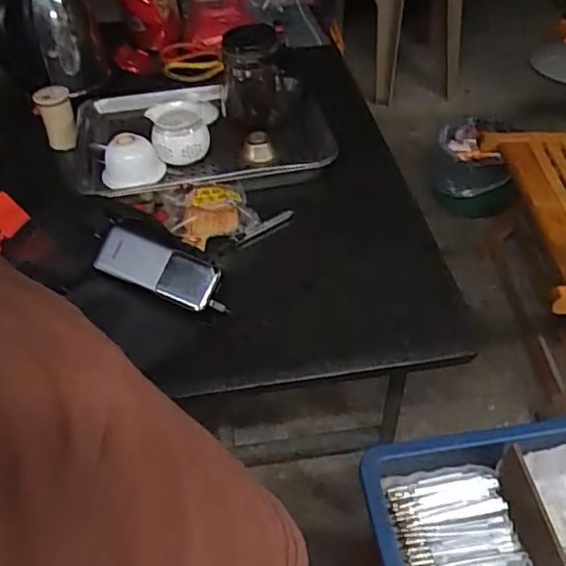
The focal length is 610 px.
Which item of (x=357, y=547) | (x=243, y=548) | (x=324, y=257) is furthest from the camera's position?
(x=357, y=547)

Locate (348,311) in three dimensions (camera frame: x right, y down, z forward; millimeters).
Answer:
(72, 32, 670)

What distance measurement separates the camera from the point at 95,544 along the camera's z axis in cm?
18.3

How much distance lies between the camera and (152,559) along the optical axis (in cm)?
19.9

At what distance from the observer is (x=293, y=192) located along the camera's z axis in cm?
82.1

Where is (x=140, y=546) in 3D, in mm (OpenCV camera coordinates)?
(-46, 85, 195)

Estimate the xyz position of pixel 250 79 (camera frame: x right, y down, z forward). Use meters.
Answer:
(-0.042, -0.261, 0.784)

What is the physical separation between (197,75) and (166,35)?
0.478 ft

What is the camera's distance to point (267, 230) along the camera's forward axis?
2.454ft

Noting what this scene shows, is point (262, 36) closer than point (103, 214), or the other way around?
point (103, 214)

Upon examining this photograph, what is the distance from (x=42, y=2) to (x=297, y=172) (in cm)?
43.6

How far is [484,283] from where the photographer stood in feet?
4.436

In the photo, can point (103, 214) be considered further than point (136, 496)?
Yes

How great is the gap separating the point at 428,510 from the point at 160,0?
89.4 centimetres

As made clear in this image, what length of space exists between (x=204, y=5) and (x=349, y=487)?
2.894 feet

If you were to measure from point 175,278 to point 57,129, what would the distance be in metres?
0.368

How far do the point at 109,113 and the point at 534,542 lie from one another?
0.751 meters

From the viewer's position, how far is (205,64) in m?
0.990

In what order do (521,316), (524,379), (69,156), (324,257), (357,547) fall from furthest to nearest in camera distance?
(521,316) > (524,379) > (357,547) > (69,156) > (324,257)

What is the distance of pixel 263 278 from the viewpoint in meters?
0.715

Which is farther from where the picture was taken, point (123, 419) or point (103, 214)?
point (103, 214)

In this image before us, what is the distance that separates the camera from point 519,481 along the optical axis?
49.1 cm

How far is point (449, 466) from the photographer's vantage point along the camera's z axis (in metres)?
0.524
